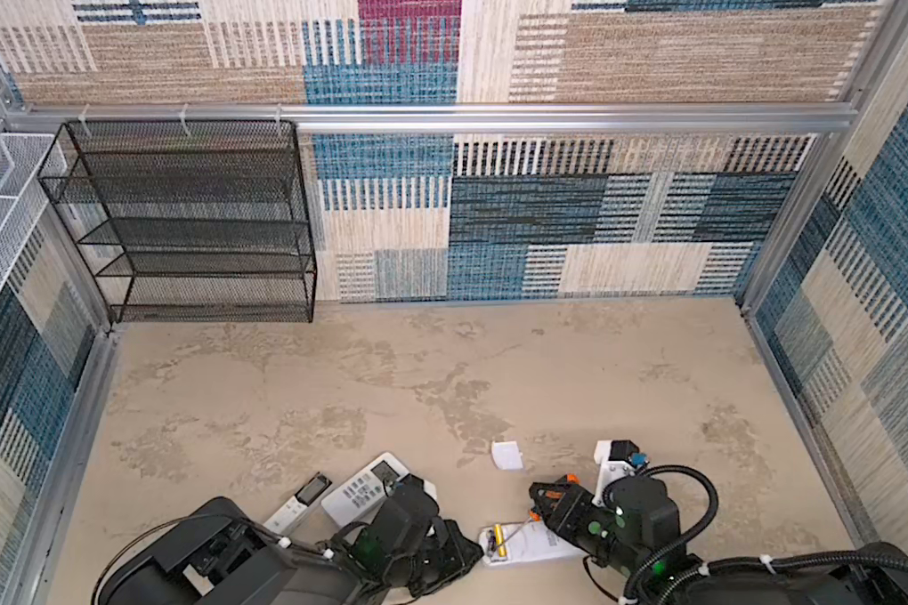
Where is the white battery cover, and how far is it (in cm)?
(506, 454), 104.1 cm
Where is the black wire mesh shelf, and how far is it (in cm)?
(185, 220), 112.5 cm
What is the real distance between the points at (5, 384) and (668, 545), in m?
0.90
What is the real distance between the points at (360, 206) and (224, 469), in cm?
47.9
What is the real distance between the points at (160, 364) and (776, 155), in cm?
106.1
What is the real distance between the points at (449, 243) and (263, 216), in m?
0.32
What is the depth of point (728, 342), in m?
1.20
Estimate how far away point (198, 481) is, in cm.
101.1
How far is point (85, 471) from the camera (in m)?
1.02
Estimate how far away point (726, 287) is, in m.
1.29
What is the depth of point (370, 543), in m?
0.75
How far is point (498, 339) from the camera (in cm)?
120.1
